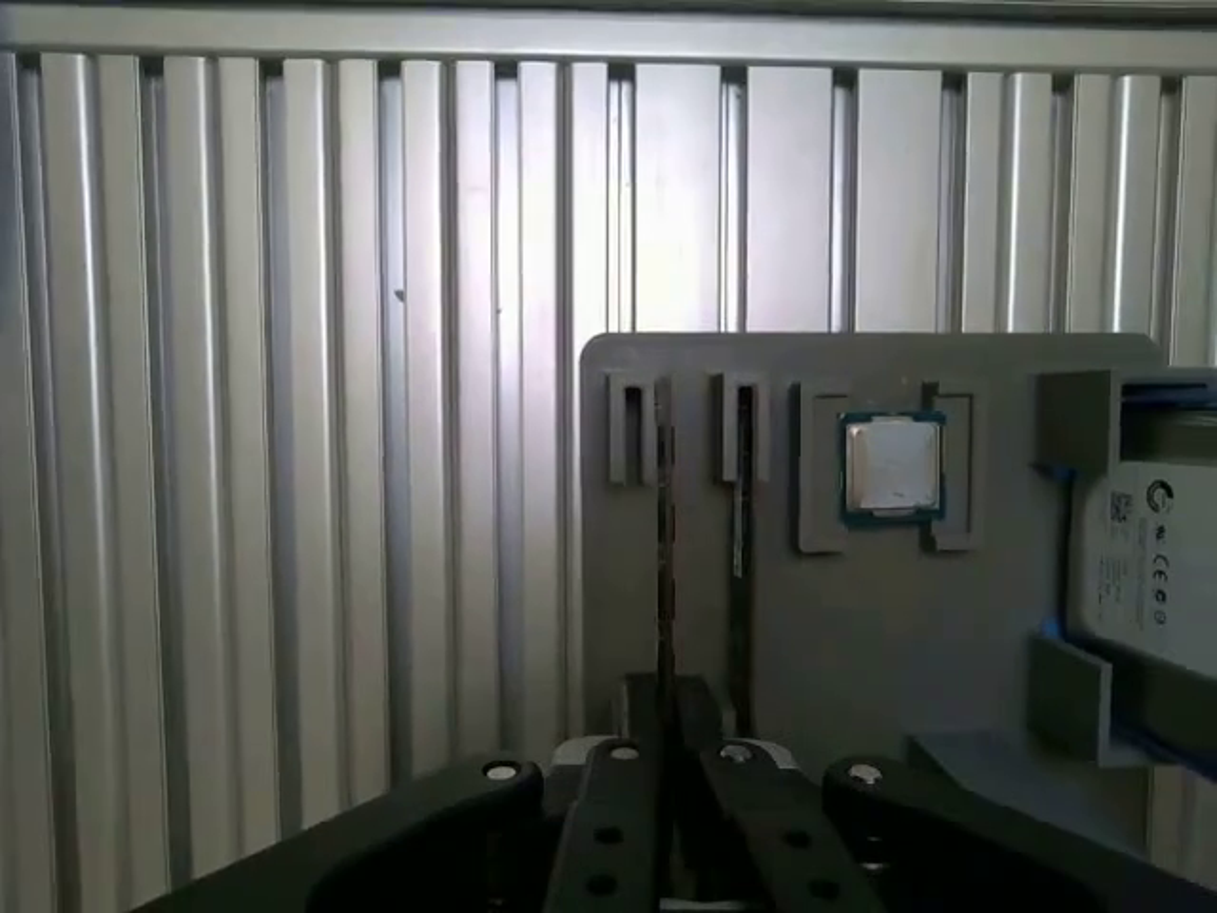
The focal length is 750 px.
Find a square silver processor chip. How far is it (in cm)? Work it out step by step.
Position in the image: (894, 451)
Edges: (892, 415), (894, 515)
Apparent size = sqrt((894 - 892)^2 + (515 - 415)^2) = 100 px
True size ≈ 3.4 cm
Depth = focal length * true size / apparent size = 750 * 3.4 / 100 = 25.5 cm
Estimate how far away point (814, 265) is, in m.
0.262
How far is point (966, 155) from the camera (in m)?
0.262
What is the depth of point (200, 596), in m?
0.260
